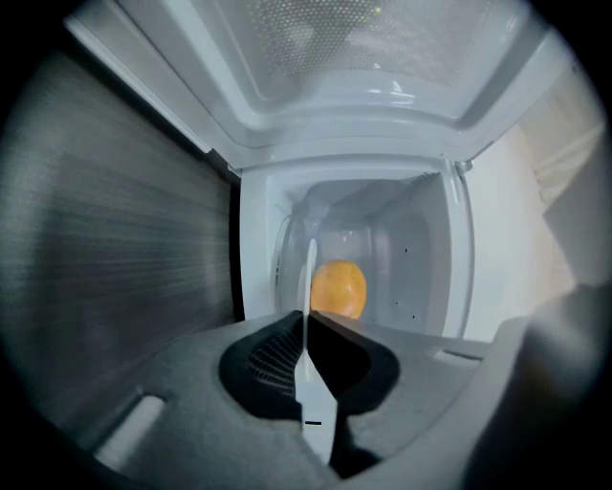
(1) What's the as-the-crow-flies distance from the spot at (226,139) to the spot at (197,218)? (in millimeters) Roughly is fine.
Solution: 69
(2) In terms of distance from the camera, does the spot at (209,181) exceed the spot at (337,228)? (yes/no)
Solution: No.
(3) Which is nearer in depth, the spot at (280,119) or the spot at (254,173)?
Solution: spot at (280,119)
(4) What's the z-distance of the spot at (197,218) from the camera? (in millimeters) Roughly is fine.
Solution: 105
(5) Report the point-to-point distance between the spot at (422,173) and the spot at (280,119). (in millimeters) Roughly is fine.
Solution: 145
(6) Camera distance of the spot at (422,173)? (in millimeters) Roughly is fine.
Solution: 120
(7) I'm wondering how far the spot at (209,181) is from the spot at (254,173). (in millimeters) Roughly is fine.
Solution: 44
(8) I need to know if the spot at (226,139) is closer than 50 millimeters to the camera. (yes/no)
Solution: No.
